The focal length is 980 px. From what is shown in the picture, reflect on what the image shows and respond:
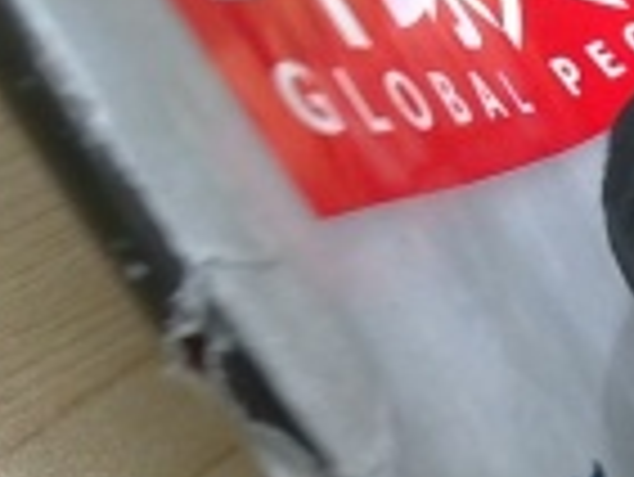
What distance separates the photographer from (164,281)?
2.82 inches

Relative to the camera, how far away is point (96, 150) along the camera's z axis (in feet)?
0.231

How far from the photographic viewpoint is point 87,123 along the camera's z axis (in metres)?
0.070

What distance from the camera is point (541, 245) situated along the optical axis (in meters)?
0.107

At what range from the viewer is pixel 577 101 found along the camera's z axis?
0.121 metres

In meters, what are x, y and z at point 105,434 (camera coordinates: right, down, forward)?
(-0.021, 0.020, 0.105)

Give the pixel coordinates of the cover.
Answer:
(474, 276)

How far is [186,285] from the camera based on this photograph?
2.81 inches

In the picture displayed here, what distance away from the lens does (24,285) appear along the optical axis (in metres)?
0.112

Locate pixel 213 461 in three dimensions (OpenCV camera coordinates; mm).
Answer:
(-10, 23, 105)

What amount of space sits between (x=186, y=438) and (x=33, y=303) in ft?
0.071

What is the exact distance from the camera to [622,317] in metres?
0.098
